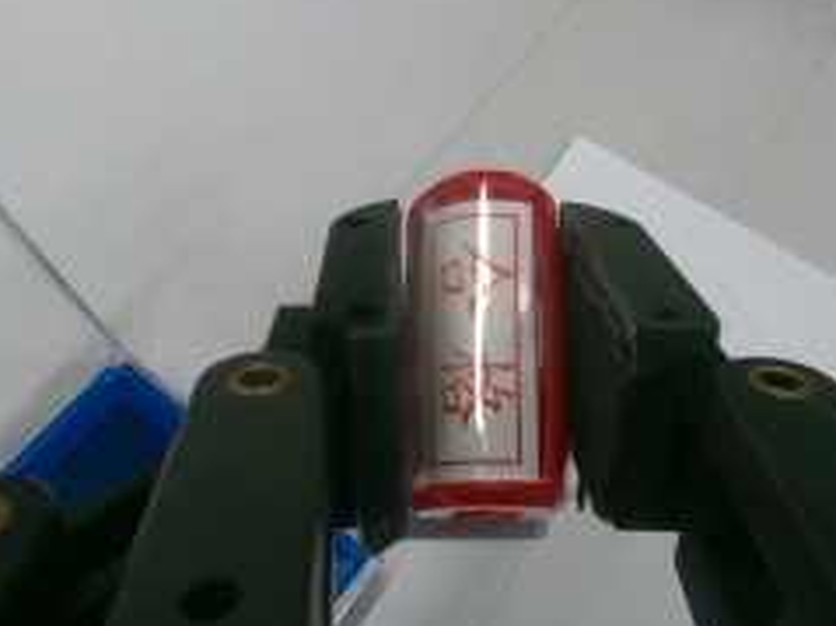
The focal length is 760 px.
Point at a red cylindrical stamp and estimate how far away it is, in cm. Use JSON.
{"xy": [484, 365], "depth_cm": 10.0}
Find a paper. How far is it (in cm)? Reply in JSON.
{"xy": [795, 313], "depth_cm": 23.7}
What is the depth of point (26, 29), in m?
0.265
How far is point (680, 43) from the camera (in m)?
0.289
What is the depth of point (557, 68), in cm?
27.7
